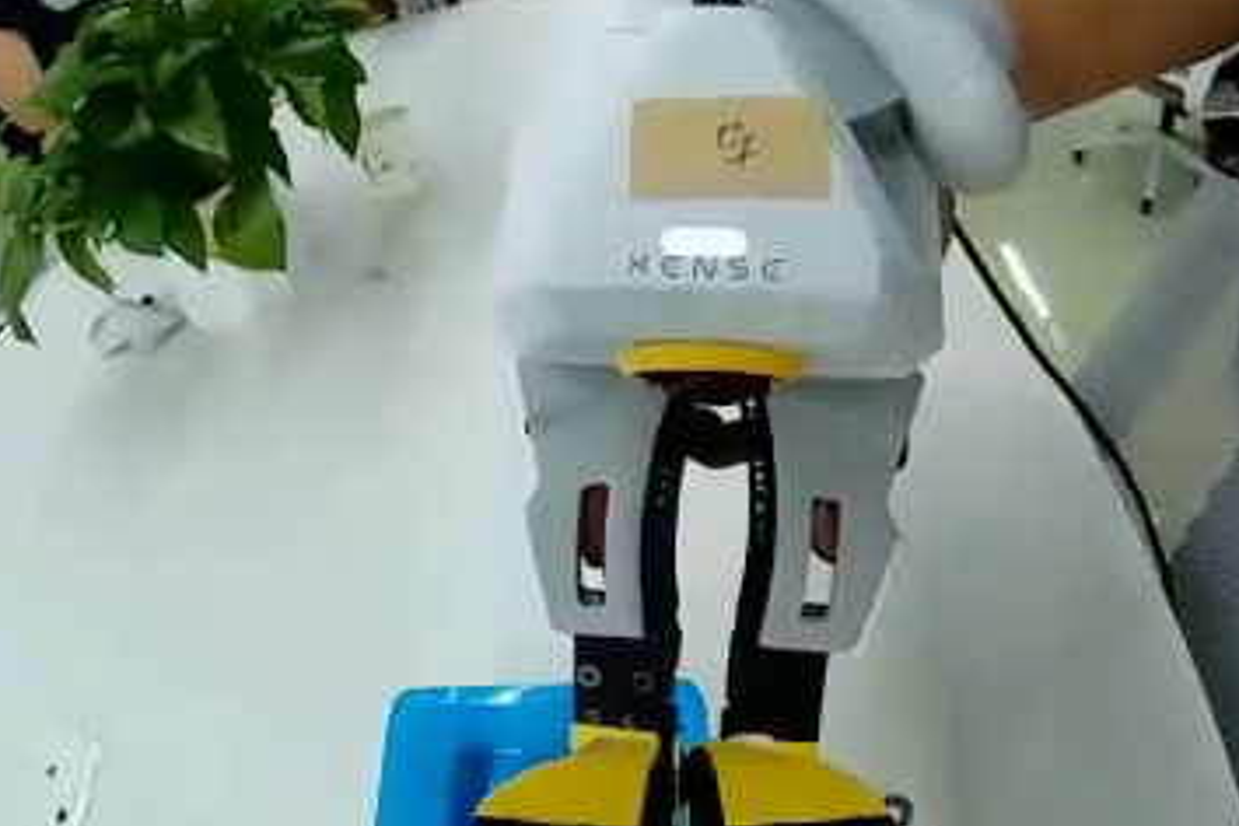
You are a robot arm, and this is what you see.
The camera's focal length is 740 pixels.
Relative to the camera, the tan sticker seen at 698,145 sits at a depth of 89 millimetres.
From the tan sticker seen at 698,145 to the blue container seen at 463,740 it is 272 millimetres.
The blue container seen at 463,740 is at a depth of 279 millimetres.
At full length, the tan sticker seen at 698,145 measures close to 25 millimetres.
